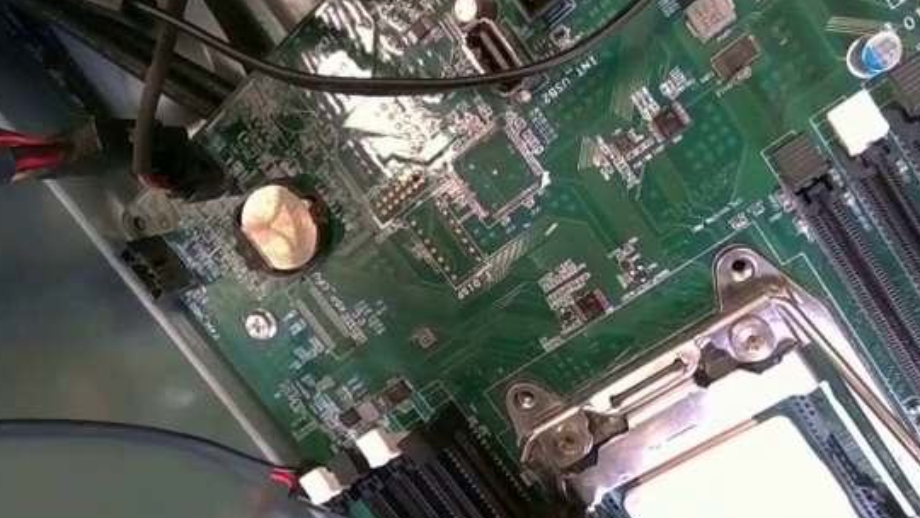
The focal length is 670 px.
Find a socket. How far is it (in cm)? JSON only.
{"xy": [738, 338], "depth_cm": 13.7}
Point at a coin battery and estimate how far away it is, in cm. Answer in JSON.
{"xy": [280, 225], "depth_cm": 15.6}
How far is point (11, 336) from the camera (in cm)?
13.8
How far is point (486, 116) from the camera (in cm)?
14.1
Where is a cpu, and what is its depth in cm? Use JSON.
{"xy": [753, 501], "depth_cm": 14.6}
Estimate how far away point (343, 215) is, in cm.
15.7
